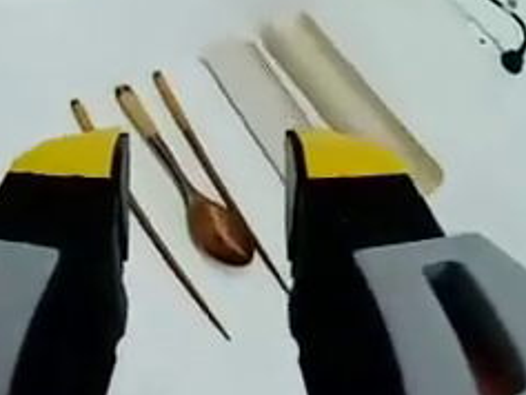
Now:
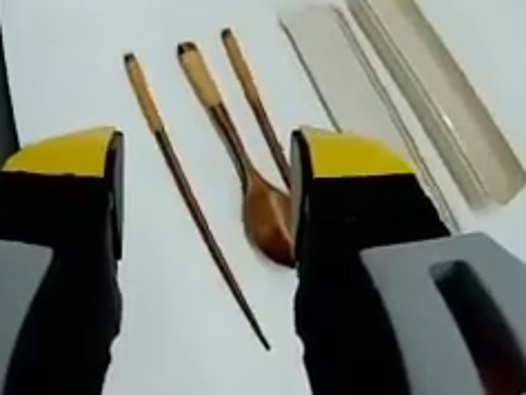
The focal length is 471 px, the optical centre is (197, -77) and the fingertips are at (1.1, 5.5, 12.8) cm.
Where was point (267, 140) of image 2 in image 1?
[202, 163]
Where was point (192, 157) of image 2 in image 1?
[137, 181]
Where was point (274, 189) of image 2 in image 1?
[213, 203]
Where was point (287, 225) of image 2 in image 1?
[230, 233]
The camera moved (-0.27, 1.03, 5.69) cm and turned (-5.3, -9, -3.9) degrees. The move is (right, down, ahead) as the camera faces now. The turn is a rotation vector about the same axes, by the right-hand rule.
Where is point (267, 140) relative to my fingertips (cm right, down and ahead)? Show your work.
Match in image 1: (202, 163)
Lens distortion: too large to triangulate
Estimated depth ≈ 30.6 cm
Right of the camera ≈ 5.0 cm
Down from the camera ≈ 15.5 cm
From the fingertips = (right, down, depth) - fingertips = (5.0, 15.5, 30.6) - (1.1, 5.5, 12.8) = (3.9, 10.0, 17.8) cm
Between the fingers? no
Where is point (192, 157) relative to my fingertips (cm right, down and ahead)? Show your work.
Match in image 1: (137, 181)
Lens distortion: too large to triangulate
Estimated depth ≈ 29.0 cm
Right of the camera ≈ -0.3 cm
Down from the camera ≈ 15.9 cm
From the fingertips = (right, down, depth) - fingertips = (-0.3, 15.9, 29.0) - (1.1, 5.5, 12.8) = (-1.4, 10.4, 16.2) cm
Between the fingers? no
